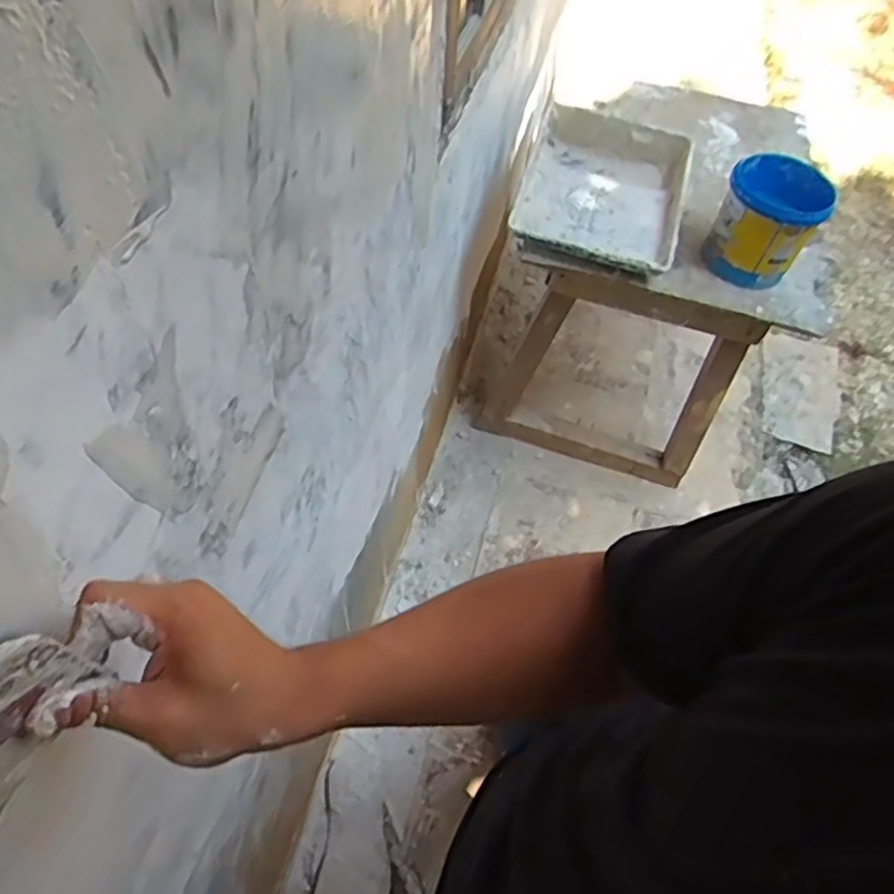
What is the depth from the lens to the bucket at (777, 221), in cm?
121.7
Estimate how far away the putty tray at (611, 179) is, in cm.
129.0
